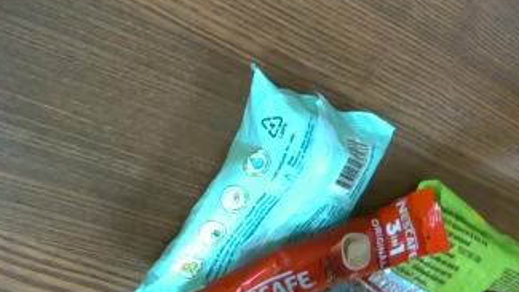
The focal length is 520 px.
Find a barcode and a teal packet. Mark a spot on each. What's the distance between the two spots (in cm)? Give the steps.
Barcode: pixel (358, 147), depth ≈ 24.2 cm
Teal packet: pixel (286, 187), depth ≈ 22.9 cm
Gap across the image ≈ 3.9 cm
Depth gap = 24.2 - 22.9 = 1.3 cm
Distance = √(gap across the image² + depth gap²) = √(3.9² + 1.3²) = 4.1 cm
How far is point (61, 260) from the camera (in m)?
0.251
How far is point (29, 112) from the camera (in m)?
0.226
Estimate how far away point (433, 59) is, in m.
0.266
